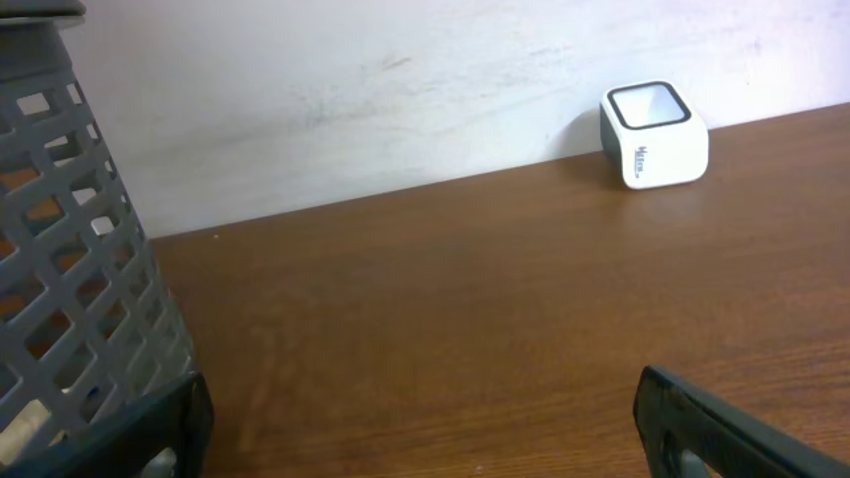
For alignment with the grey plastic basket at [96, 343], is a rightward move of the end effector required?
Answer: no
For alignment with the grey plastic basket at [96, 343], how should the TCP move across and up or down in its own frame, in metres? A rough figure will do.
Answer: 0.18 m to the left and 0.08 m down
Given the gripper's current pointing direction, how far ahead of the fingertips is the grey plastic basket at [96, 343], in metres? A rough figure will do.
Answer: around 0.11 m
